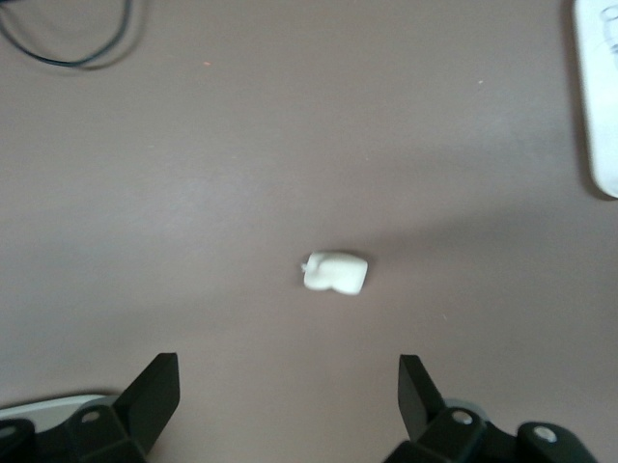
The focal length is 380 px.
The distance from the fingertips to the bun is 23.4 centimetres.
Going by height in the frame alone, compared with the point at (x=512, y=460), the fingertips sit higher.
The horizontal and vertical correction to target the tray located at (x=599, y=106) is 29.1 centimetres right and 17.1 centimetres up.
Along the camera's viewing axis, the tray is 36.4 centimetres out.
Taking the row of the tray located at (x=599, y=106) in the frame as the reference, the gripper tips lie below it.
